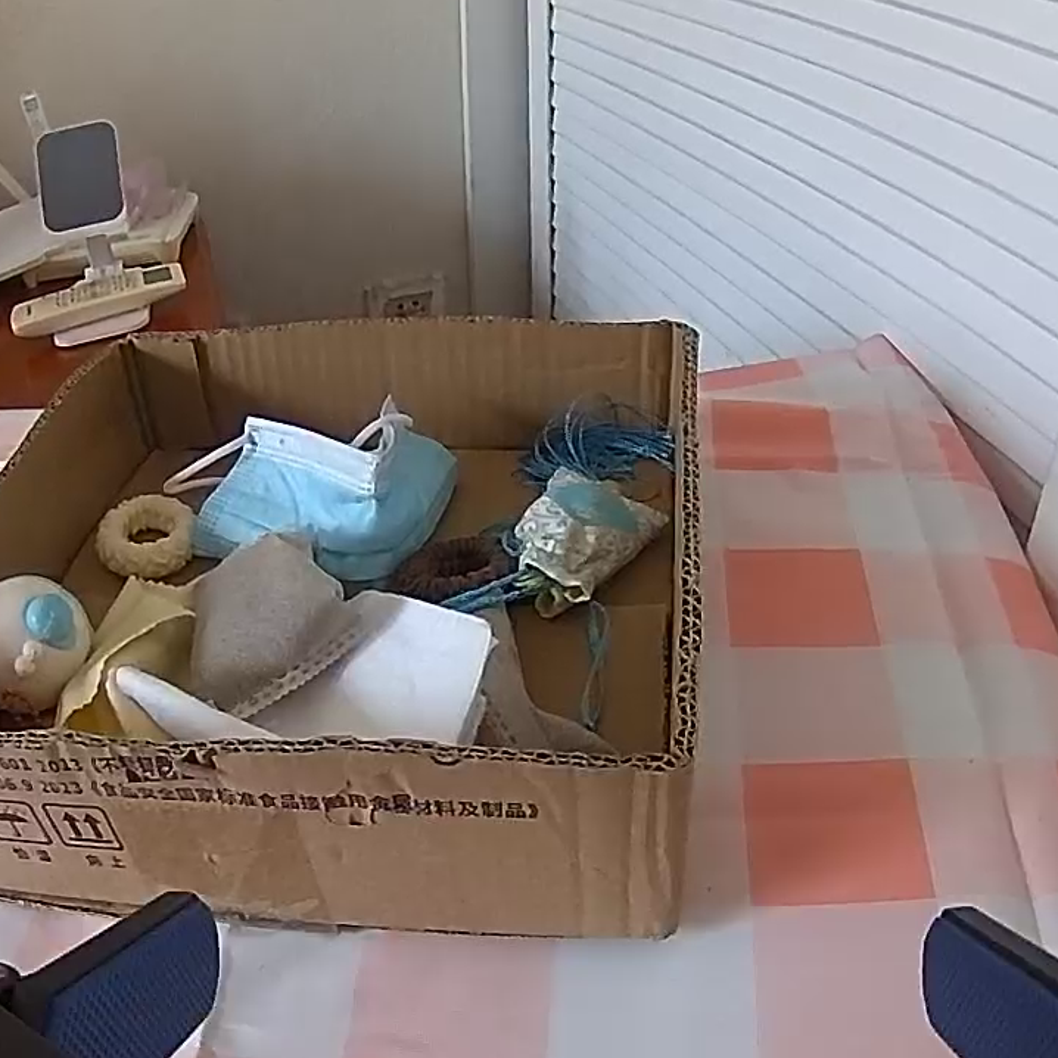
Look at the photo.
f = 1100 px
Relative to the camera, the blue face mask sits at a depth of 38 cm.
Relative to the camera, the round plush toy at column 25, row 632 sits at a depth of 32 cm.
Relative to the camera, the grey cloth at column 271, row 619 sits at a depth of 34 cm.
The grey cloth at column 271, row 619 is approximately 5 cm in width.
